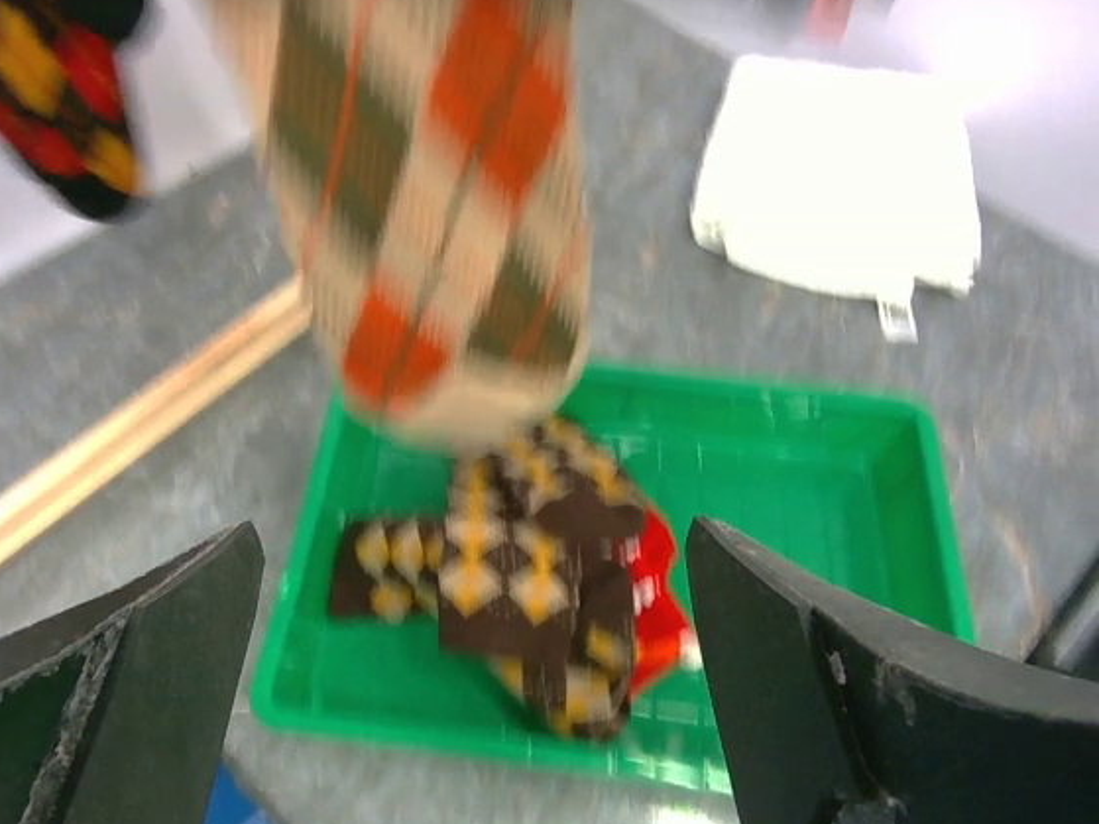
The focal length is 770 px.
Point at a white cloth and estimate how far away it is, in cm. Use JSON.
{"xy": [834, 181], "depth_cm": 61.5}
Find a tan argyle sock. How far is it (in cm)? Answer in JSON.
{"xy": [415, 89], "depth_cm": 16.5}
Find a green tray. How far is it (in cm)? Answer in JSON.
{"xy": [830, 476], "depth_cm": 51.9}
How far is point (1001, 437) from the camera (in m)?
0.540
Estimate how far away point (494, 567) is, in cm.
40.5
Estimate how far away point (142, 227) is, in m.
0.638
